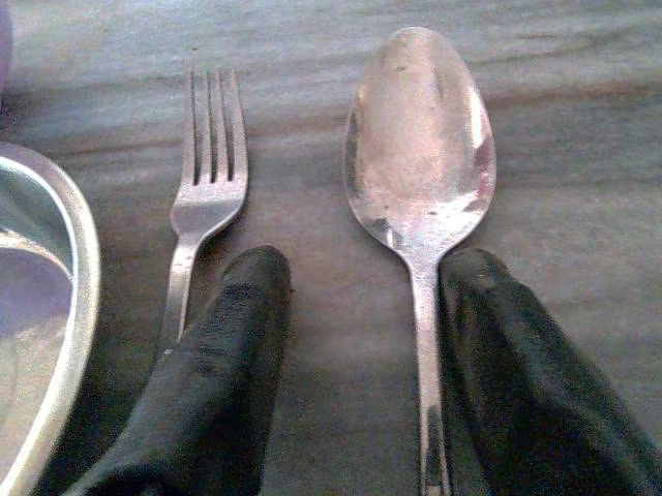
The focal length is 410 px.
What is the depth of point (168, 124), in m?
0.140
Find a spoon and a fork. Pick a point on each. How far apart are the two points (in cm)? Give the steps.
Spoon: at (419, 160), depth ≈ 11.1 cm
Fork: at (210, 198), depth ≈ 11.7 cm
Offset across the image ≈ 5.9 cm
Depth offset = 11.7 − 11.1 = 0.6 cm
Distance = √(offset across the image² + depth offset²) = √(5.9² + 0.6²) = 5.9 cm
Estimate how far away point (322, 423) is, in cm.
8.6
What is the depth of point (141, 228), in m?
0.119
